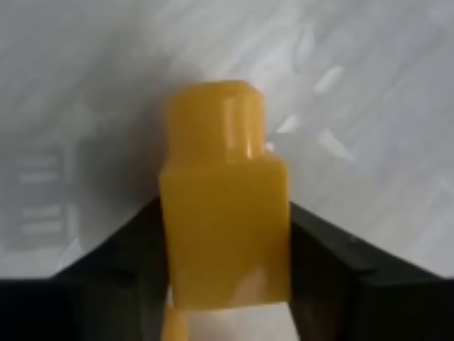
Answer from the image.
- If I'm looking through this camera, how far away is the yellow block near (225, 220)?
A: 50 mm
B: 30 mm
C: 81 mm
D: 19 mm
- C
